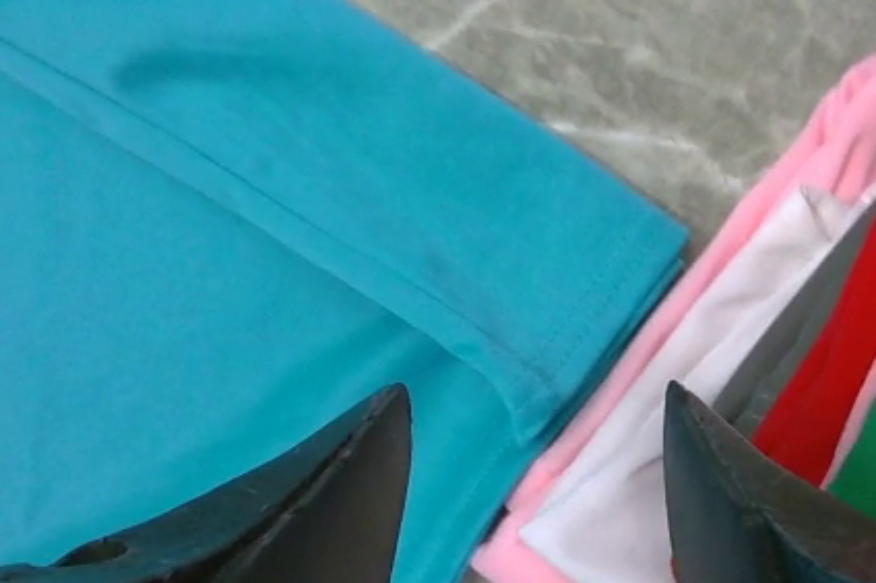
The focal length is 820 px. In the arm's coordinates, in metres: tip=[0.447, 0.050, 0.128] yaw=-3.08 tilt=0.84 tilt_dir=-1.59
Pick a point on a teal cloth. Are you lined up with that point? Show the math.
Teal cloth: pixel (195, 207)
Going straight down, the gripper lands at: (521, 358)
Error right in the picture ≈ -0.102 m
Error up in the picture ≈ 0.046 m
Picture right, in the arm's axes = (cos(yaw), sin(yaw)) = (cos(-3.08), sin(-3.08)) = (-0.998, -0.062)
Picture up, in the arm's axes = (-sin(yaw), cos(yaw)) = (0.062, -0.998)
Move = error right × picture right + error up × picture up = -0.102 × (-0.998, -0.062) + 0.046 × (0.062, -0.998) = (0.105, -0.040) m
Goal = tip + move = (0.447, 0.050) + (0.105, -0.040) = (0.552, 0.010) m
Distance to move = √(0.105² + (-0.040)²) = 0.112 m
Lined up (within 0.02 m)? 0.112 ≥ 0.02, so no
